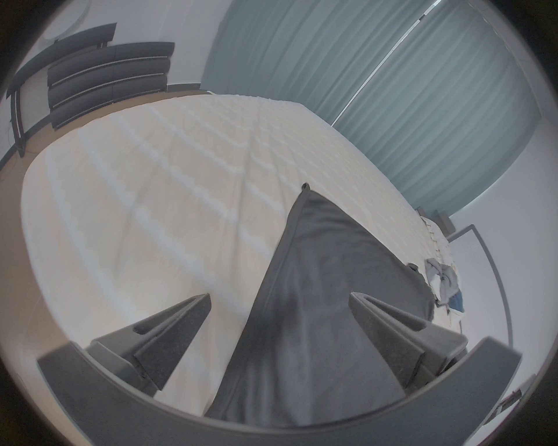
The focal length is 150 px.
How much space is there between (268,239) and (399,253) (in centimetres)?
45.7

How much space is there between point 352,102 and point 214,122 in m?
1.32

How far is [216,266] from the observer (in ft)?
0.49

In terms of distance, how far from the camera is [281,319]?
0.15 m

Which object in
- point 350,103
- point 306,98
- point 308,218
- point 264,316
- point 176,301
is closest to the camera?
point 176,301

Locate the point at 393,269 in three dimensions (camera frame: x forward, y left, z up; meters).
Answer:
(0.315, -0.293, -0.117)

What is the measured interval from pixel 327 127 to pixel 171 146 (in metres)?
1.02

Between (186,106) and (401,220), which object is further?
(401,220)

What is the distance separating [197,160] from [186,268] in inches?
6.67

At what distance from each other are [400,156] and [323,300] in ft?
5.22

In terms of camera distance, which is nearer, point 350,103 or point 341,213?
point 341,213

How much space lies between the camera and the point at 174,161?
190 millimetres

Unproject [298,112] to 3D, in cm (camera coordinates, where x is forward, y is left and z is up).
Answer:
(75.1, -12.3, 64.6)

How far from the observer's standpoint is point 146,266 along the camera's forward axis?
11.4 cm

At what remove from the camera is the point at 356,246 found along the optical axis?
281 millimetres

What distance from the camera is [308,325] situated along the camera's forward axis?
6.14 inches

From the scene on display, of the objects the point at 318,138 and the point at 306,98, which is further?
the point at 306,98

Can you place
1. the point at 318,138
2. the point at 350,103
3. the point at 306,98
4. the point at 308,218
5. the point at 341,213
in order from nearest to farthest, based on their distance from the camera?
the point at 308,218, the point at 341,213, the point at 318,138, the point at 350,103, the point at 306,98

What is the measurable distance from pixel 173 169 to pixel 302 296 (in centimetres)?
24.8

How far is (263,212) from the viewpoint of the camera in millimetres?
221

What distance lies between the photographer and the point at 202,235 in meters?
0.16

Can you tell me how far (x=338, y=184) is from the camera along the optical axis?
1.341 ft

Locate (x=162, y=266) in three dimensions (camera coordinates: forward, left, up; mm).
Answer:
(122, 113, -43)
